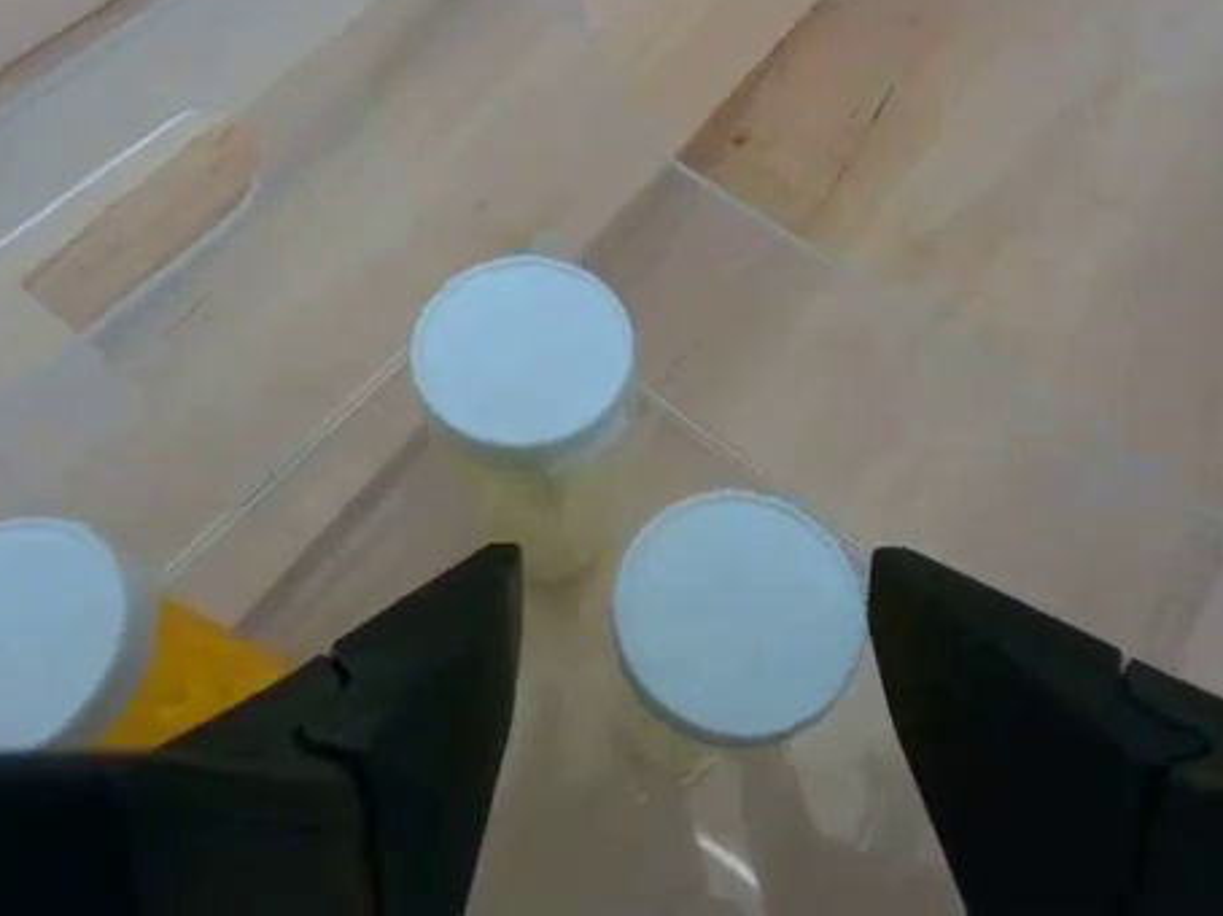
If I stand where the camera is, which way do I move my hand to go from the white cap located at column 739, row 623 to the pale translucent medicine bottle located at column 523, row 335, right or left? Left.
Camera's view: is leftward or rightward the way to push the white cap located at column 739, row 623 so it ends up touching the pale translucent medicine bottle located at column 523, row 335? Leftward.
